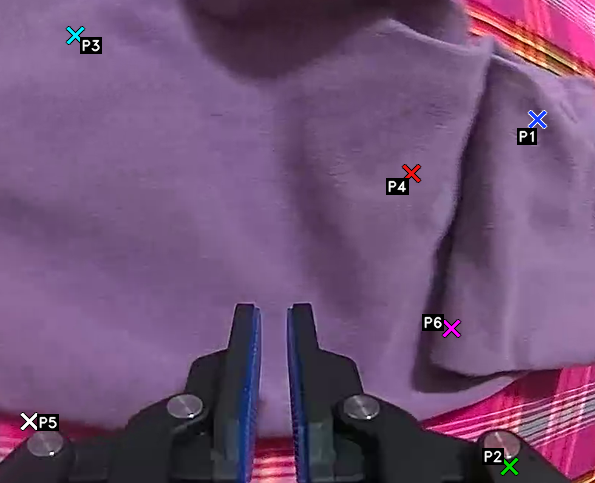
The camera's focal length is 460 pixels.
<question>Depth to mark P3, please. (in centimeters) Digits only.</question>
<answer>12.5</answer>
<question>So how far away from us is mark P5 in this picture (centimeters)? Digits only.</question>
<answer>12.9</answer>
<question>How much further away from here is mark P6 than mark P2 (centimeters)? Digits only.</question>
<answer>12.1</answer>
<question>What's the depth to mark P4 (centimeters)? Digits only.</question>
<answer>16.1</answer>
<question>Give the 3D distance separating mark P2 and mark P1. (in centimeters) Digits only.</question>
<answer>16.1</answer>
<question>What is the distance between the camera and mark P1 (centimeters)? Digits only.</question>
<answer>17.7</answer>
